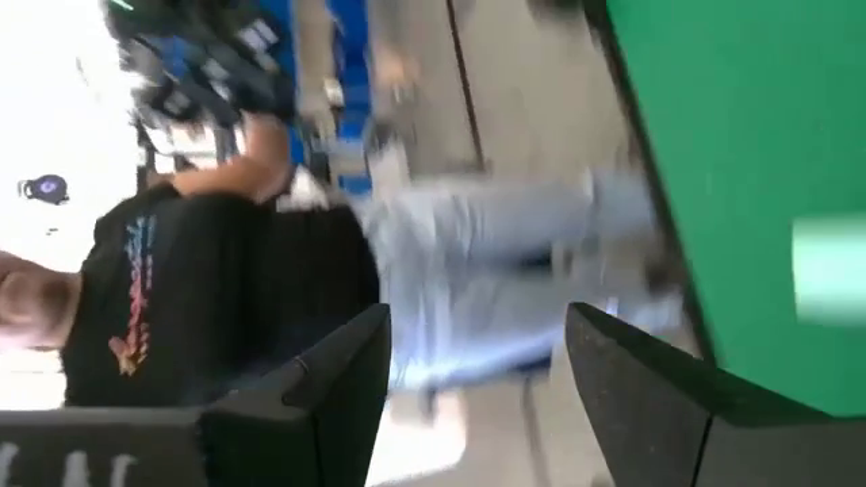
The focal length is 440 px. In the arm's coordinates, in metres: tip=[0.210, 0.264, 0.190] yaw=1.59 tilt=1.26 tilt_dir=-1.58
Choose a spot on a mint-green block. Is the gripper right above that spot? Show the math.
Mint-green block: at (827, 271)
Where the gripper would land: right of the picture
Error right in the picture ≈ -0.025 m
Error up in the picture ≈ -0.020 m
Picture right, in the arm's axes = (cos(yaw), sin(yaw)) = (cos(1.59), sin(1.59)) = (-0.019, 1.000)
Picture up, in the arm's axes = (-sin(yaw), cos(yaw)) = (-1.000, -0.019)
Move = error right * picture right + error up * picture up = -0.025 * (-0.019, 1.000) + (-0.020) * (-1.000, -0.019) = (0.020, -0.025) m
Goal = tip + move = (0.210, 0.264) + (0.020, -0.025) = (0.230, 0.239) m
Length of the move = sqrt(0.020^2 + (-0.025)^2) = 0.032 m
Lined up (within 0.02 m)? 0.032 >= 0.02, so no
